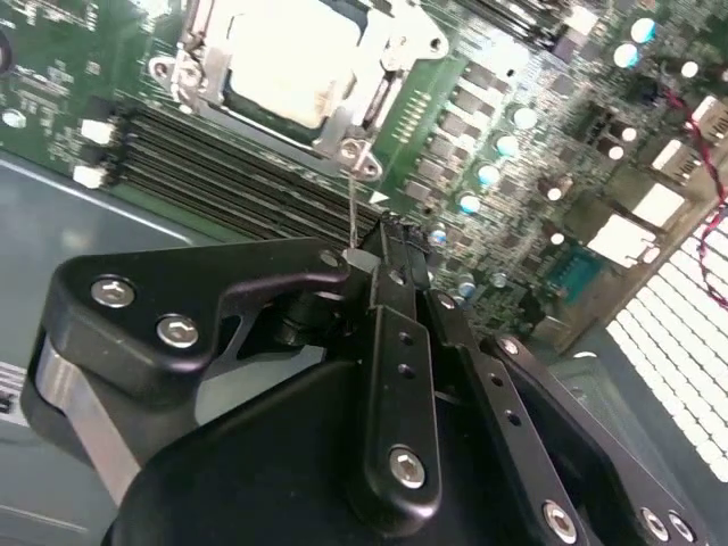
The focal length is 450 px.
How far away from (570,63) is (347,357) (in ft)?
0.502

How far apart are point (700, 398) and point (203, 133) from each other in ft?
0.683

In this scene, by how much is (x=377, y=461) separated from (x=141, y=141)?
0.591 ft

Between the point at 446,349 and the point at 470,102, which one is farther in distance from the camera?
the point at 470,102

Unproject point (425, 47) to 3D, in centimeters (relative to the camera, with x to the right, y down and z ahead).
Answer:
(2.5, -8.6, 17.3)

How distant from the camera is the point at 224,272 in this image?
0.287 feet

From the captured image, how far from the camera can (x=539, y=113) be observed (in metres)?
0.186

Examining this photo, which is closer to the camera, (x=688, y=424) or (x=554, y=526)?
(x=554, y=526)

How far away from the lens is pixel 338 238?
0.214m

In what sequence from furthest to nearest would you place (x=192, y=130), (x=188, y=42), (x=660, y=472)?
1. (x=192, y=130)
2. (x=188, y=42)
3. (x=660, y=472)

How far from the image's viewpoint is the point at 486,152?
19.4 cm

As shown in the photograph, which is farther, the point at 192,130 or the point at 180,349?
the point at 192,130

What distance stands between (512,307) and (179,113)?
182 millimetres

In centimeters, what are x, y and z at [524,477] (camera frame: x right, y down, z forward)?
(2.5, 3.2, 6.9)

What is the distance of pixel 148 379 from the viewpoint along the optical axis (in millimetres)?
65

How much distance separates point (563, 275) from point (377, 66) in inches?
5.12

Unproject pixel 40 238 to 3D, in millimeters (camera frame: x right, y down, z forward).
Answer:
(-145, -15, 201)

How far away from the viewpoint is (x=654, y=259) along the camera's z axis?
0.182m

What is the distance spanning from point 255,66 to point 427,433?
0.154 meters

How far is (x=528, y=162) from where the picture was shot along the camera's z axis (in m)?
0.196

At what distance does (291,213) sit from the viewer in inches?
8.19

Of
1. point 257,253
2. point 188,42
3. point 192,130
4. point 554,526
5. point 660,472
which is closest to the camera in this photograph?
point 554,526

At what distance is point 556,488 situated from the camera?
0.231ft
